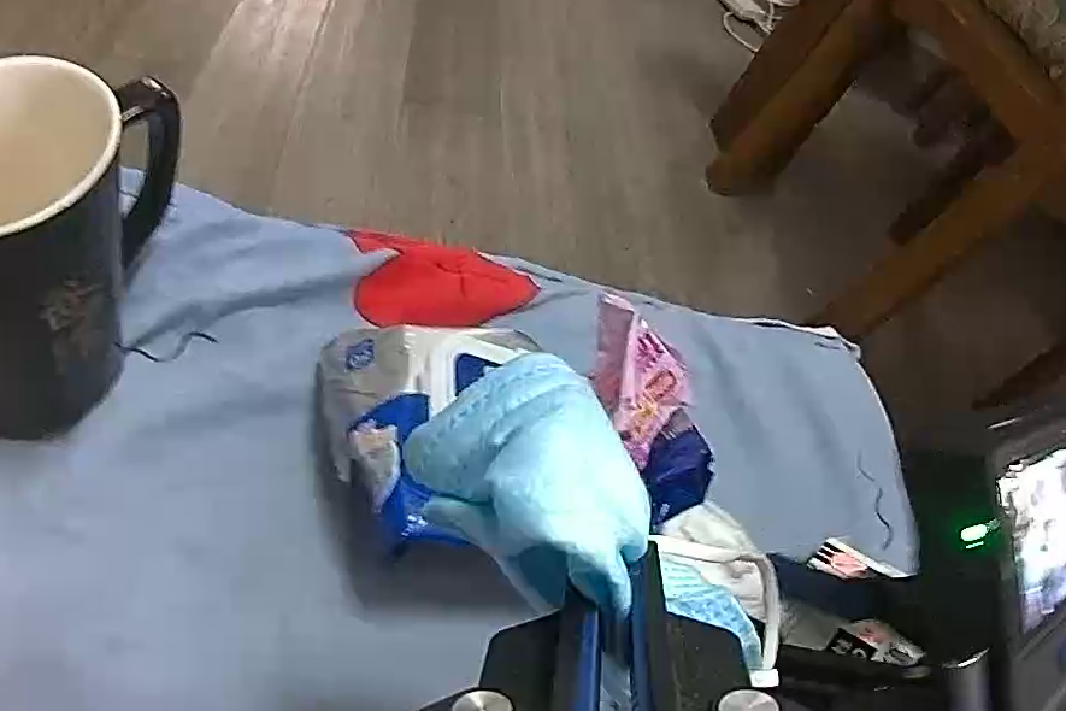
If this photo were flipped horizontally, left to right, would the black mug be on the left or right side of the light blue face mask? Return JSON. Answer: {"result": "right"}
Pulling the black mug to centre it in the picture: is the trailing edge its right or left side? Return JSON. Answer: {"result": "left"}
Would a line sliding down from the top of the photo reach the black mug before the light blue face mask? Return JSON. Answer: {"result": "yes"}
